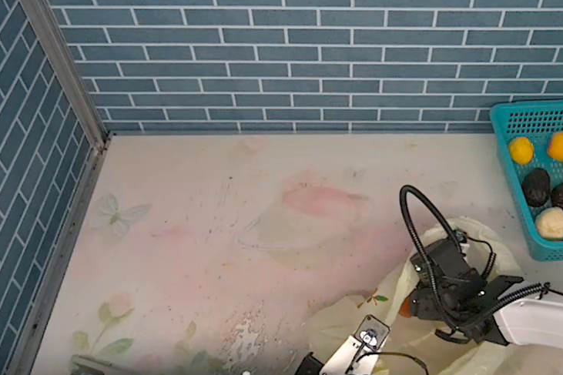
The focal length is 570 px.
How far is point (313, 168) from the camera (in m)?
1.181
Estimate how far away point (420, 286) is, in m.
0.868
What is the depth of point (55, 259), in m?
1.096
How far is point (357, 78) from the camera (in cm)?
116.8
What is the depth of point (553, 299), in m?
0.612
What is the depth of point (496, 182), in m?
1.164
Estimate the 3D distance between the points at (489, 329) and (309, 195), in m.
0.536
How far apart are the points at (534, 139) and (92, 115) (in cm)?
94.1
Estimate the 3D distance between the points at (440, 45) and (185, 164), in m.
0.577
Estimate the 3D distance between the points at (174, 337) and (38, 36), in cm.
60.9
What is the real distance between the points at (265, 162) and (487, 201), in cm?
46.5
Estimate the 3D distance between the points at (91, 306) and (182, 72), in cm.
48.3
